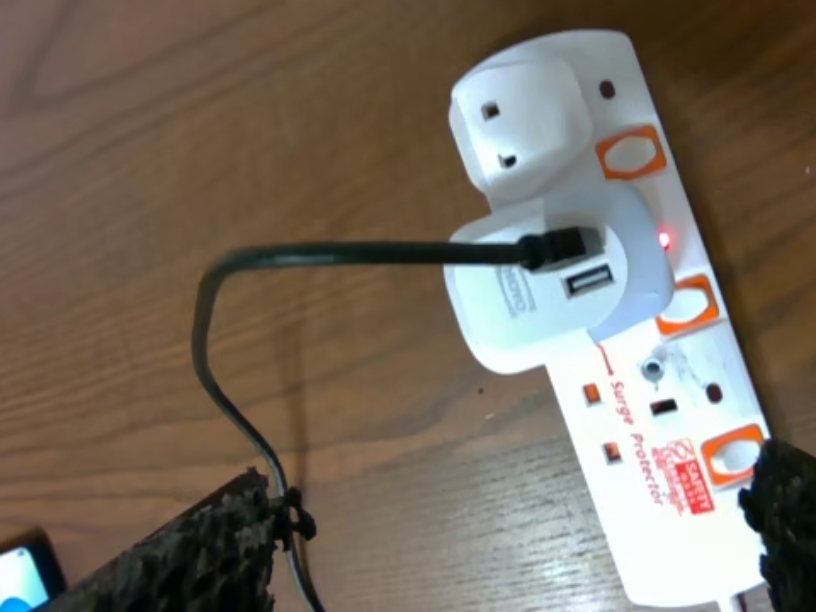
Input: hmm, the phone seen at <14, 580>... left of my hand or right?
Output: Going by the photo, left.
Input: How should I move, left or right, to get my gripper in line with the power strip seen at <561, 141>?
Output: The power strip seen at <561, 141>? right.
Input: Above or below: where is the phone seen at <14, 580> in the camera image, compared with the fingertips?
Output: The phone seen at <14, 580> appears below the fingertips in the camera image.
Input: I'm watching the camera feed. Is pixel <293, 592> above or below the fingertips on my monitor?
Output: In the image, pixel <293, 592> is below the fingertips.
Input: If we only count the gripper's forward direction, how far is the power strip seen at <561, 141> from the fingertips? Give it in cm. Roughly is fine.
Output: 12 cm or so.
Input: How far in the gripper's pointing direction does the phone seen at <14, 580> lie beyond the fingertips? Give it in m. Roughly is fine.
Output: Approx. 0.16 m.
